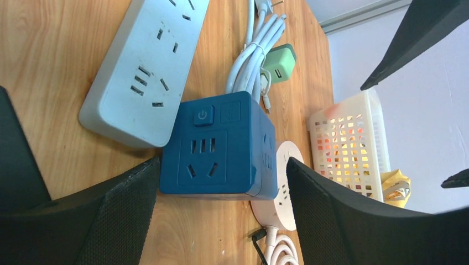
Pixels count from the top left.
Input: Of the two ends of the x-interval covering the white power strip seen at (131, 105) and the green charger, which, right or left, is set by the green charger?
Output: Right
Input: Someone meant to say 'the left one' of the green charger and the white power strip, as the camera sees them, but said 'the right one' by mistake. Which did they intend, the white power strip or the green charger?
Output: The white power strip
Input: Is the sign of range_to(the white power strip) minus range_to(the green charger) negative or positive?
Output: Negative
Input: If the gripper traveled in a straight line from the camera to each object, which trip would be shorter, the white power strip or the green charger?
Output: The white power strip
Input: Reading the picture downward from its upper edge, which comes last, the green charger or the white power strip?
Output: The white power strip
